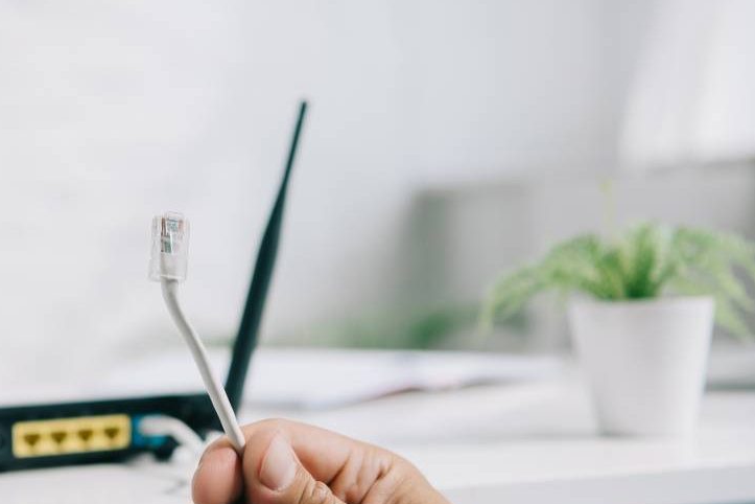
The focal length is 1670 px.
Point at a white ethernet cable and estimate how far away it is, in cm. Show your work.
Pixel: (170, 277)
Opposite edges: (156, 218), (238, 451)
Size in the image = √((238 - 156)² + (451 - 218)²) = 247 px
Physical size ≈ 8.7 cm
Depth = focal length × physical size / size in the image = 1670 × 8.7 / 247 = 58.8 cm
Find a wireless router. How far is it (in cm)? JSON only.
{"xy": [31, 425], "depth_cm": 83.1}
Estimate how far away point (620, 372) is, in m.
0.920
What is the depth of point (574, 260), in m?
0.942
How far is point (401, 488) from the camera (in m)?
0.677
